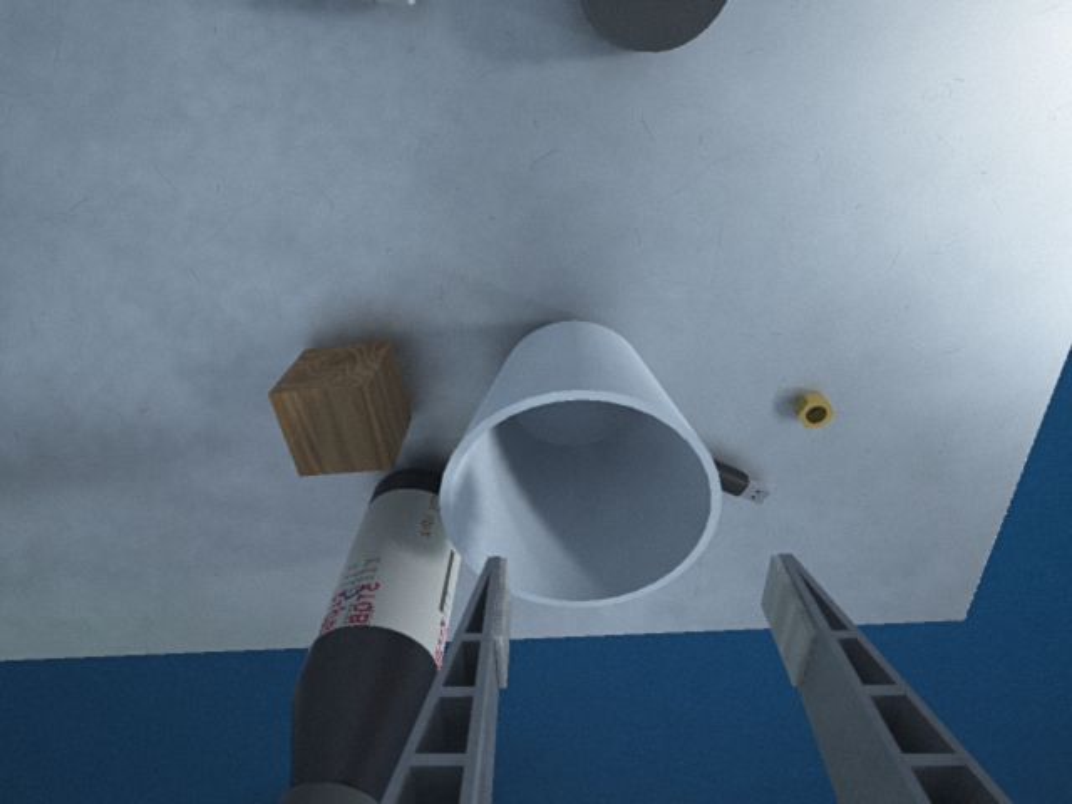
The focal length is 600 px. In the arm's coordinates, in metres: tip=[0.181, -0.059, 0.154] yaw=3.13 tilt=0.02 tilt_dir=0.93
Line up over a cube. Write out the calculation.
Cube: pixel (342, 409)
Going straight down, the gripper lands at: (605, 375)
Gap right in the image ≈ -0.097 m
Gap up in the image ≈ 0.006 m, after correcting for the viewing angle (in raw pixels, the point is below the landing spot)
Image right, in the arm's axes = (cos(yaw), sin(yaw)) = (cos(3.13), sin(3.13)) = (-1.000, 0.012)
Image up, in the arm's axes = (-sin(yaw), cos(yaw)) = (-0.012, -1.000)
Move = gap right × image right + gap up × image up = -0.097 × (-1.000, 0.012) + 0.006 × (-0.012, -1.000) = (0.097, -0.007) m
Target = tip + move = (0.181, -0.059) + (0.097, -0.007) = (0.278, -0.066) m
Length of the move = √(0.097² + (-0.007)²) = 0.097 m
Lined up before the move (within 0.02 m)? 0.097 ≥ 0.02, so no
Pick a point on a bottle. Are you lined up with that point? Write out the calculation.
Bottle: pixel (374, 647)
Going straight down, the gripper lands at: (605, 375)
Gap right in the image ≈ -0.079 m
Gap up in the image ≈ -0.050 m
Image right, in the arm's axes = (cos(yaw), sin(yaw)) = (cos(3.13), sin(3.13)) = (-1.000, 0.012)
Image up, in the arm's axes = (-sin(yaw), cos(yaw)) = (-0.012, -1.000)
Move = gap right × image right + gap up × image up = -0.079 × (-1.000, 0.012) + (-0.050) × (-0.012, -1.000) = (0.080, 0.049) m
Target = tip + move = (0.181, -0.059) + (0.080, 0.049) = (0.261, -0.010) m
Length of the move = √(0.080² + 0.049²) = 0.094 m
Lined up (within 0.02 m)? 0.094 ≥ 0.02, so no
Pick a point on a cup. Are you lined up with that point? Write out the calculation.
Cup: pixel (580, 474)
Going straight down, the gripper lands at: (605, 375)
Gap right in the image ≈ -0.011 m
Gap up in the image ≈ -0.037 m
Image right, in the arm's axes = (cos(yaw), sin(yaw)) = (cos(3.13), sin(3.13)) = (-1.000, 0.012)
Image up, in the arm's axes = (-sin(yaw), cos(yaw)) = (-0.012, -1.000)
Move = gap right × image right + gap up × image up = -0.011 × (-1.000, 0.012) + (-0.037) × (-0.012, -1.000) = (0.011, 0.037) m
Target = tip + move = (0.181, -0.059) + (0.011, 0.037) = (0.192, -0.022) m
Length of the move = √(0.011² + 0.037²) = 0.039 m
Lined up (within 0.02 m)? 0.039 ≥ 0.02, so no
